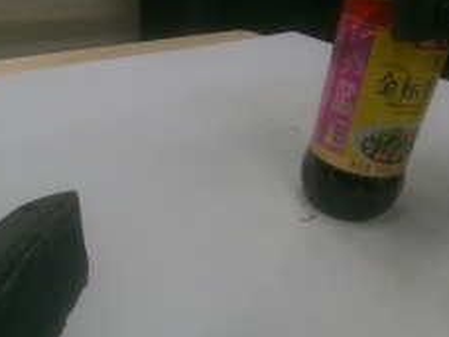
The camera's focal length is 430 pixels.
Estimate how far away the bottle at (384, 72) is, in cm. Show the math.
Real size: about 5.8 cm
Opposite edges: (333, 54), (433, 90)
Size in the image = sqrt((433 - 333)^2 + (90 - 54)^2) = 106 px
Depth = focal length * real size / size in the image = 430 * 5.8 / 106 = 23.5 cm
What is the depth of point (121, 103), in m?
0.370
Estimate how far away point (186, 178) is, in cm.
28.2
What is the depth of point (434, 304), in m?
0.215
